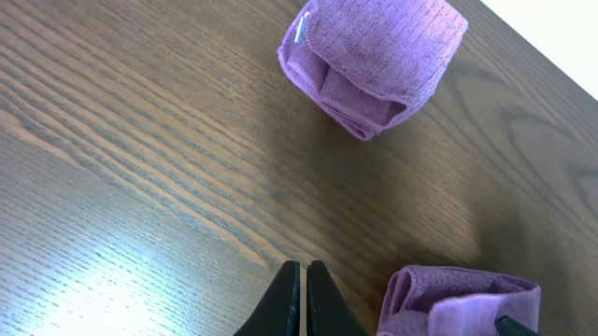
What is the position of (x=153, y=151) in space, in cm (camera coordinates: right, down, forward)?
(-11.2, -1.3, 22.8)

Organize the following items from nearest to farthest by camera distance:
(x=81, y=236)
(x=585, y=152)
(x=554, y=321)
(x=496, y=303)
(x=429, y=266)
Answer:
(x=81, y=236) < (x=496, y=303) < (x=429, y=266) < (x=554, y=321) < (x=585, y=152)

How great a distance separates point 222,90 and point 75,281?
17.4 cm

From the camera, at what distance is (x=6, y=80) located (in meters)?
0.207

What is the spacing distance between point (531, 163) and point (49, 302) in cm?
45.1

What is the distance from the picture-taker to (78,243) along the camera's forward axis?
210 mm

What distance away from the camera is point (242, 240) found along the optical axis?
0.240 m

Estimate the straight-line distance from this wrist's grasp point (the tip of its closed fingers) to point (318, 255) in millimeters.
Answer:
165

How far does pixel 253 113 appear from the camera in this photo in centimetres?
25.1

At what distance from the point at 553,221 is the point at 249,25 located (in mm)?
376

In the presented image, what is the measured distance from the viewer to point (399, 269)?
0.899ft

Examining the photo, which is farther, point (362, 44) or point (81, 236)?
point (362, 44)

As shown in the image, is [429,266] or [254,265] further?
[429,266]

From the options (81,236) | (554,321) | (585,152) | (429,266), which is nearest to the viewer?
(81,236)

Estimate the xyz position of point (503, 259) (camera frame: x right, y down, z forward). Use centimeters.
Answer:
(20.5, 9.2, 30.6)

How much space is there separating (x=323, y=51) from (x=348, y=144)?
82 mm

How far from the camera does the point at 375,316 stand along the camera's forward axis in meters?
0.264

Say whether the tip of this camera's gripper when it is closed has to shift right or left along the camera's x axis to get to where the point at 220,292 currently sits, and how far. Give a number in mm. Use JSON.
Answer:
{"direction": "left", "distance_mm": 62}

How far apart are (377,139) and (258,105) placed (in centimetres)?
11.3

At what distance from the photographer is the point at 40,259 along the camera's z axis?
20.3 cm

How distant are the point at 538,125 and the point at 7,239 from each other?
19.31 inches

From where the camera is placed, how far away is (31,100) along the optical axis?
0.210 metres

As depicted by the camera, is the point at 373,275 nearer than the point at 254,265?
No

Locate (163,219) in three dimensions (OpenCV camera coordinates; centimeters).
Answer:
(-10.3, 3.8, 22.6)

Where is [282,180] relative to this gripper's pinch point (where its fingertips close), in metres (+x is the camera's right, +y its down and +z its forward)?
(-0.015, -0.024, 0.158)

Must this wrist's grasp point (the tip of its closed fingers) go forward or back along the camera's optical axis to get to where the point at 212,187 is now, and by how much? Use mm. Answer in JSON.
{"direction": "forward", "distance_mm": 142}

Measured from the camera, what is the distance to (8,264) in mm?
199
